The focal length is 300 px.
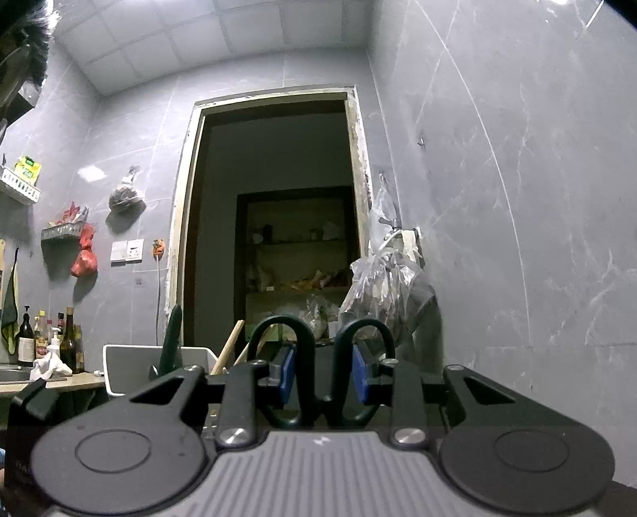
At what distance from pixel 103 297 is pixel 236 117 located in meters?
1.030

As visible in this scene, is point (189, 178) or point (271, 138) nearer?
point (189, 178)

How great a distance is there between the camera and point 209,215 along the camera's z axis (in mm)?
2379

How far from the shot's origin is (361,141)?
1.126m

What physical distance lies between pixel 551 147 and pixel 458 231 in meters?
0.316

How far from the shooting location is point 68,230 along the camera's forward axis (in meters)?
0.987

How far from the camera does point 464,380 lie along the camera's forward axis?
7.4 cm

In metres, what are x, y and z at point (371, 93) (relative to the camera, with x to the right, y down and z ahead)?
(0.238, -0.760, 1.206)

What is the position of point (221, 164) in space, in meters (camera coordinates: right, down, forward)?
(-0.855, -0.839, 2.461)

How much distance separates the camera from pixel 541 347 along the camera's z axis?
300mm

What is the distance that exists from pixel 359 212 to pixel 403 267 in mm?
436

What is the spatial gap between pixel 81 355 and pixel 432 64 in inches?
61.53

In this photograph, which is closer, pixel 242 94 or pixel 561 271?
pixel 561 271

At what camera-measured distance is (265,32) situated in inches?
46.85

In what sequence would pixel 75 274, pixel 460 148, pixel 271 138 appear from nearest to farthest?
pixel 460 148 → pixel 75 274 → pixel 271 138

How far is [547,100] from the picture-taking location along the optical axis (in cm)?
24.9

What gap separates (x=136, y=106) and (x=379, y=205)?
1411 mm

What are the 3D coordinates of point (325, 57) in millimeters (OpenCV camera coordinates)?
(31, -1037, 1286)

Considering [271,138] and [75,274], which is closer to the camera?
[75,274]

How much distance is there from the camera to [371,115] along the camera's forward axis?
1163 mm

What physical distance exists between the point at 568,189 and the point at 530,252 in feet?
0.370

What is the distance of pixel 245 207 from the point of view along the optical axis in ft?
8.070

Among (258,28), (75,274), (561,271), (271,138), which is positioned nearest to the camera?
(561,271)
